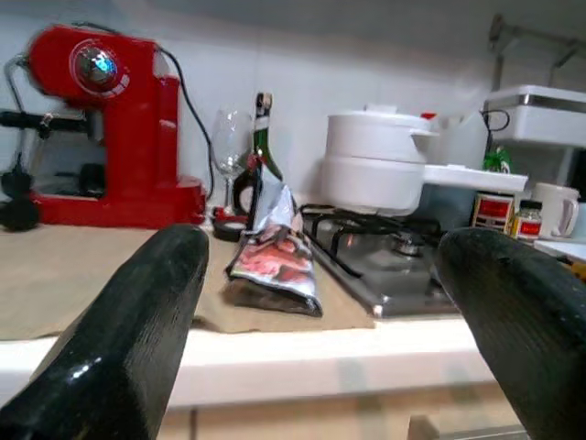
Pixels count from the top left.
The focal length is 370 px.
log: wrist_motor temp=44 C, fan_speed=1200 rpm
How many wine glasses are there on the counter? One wine glass.
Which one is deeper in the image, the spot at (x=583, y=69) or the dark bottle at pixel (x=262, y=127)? The spot at (x=583, y=69)
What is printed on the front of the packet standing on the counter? It has a reddish-pink picture printed on it.
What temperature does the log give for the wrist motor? The log gives the wrist motor temperature as 44 C.
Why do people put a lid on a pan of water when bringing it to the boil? The lid keeps heat in, so the water boils faster.
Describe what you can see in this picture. Between two black gripper fingers there is a kitchen counter with a red machine, a wine glass, a dark green bottle, a shiny packet, and white cookware by a gas hob.
